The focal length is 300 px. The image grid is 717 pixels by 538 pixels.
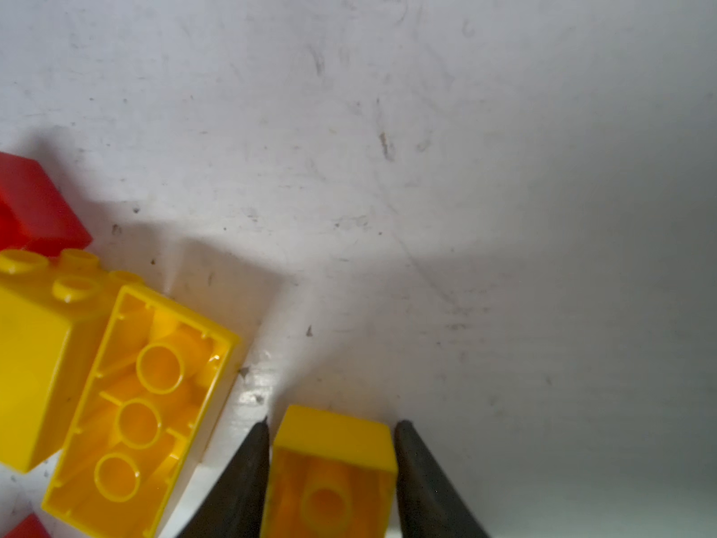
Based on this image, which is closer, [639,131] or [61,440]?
[61,440]

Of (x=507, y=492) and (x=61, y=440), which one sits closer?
(x=61, y=440)

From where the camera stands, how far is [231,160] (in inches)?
3.58

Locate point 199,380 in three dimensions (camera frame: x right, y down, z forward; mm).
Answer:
(-44, 29, 79)

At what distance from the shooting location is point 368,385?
0.320 feet

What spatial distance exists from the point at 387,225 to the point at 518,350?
53 mm

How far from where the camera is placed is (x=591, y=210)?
94 millimetres

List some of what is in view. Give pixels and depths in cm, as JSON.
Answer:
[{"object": "small yellow brick", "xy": [333, 433], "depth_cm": 8.6}]

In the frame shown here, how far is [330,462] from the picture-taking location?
76mm

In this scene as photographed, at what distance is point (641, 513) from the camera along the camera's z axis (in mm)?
102

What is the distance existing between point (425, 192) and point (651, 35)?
0.237 ft

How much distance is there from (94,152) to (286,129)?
0.209 ft

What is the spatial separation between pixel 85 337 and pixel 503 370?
115 mm

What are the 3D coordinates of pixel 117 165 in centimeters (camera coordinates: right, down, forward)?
(-7.8, -3.1, 9.0)

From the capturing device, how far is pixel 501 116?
0.092m

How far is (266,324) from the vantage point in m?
0.096

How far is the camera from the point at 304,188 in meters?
0.092
